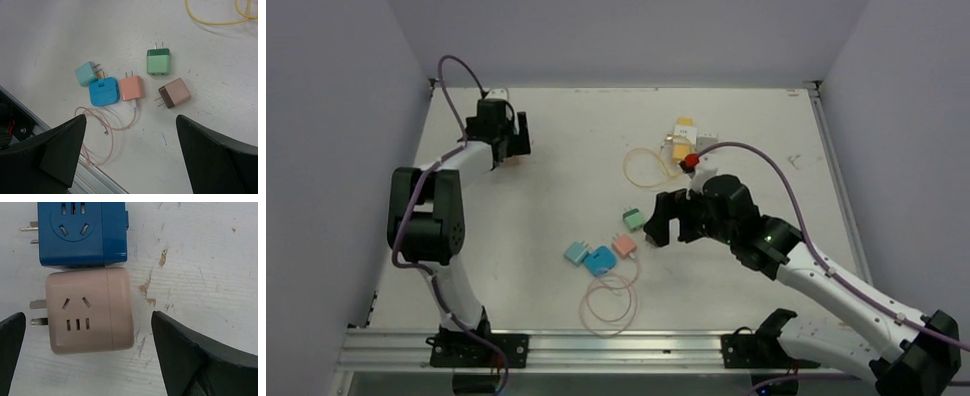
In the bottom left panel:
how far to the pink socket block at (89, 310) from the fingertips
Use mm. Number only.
6
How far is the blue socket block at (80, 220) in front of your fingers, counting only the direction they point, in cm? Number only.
4.2
